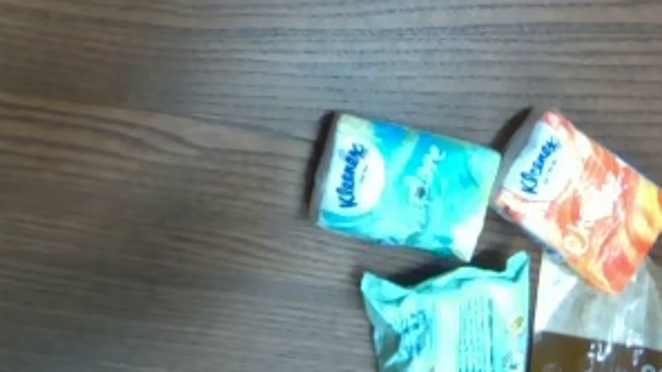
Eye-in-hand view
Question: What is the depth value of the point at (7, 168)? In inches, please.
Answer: 12.7

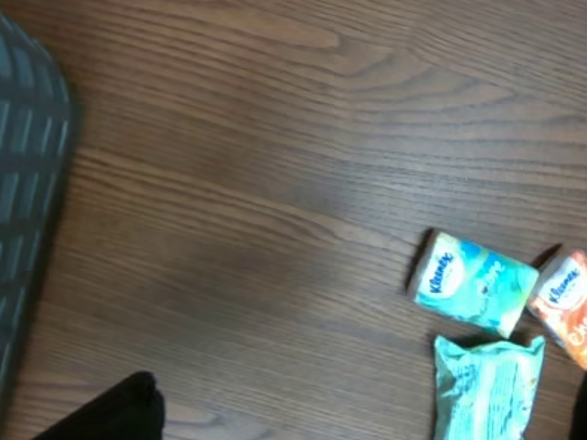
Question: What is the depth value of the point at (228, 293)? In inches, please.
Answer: 13.7

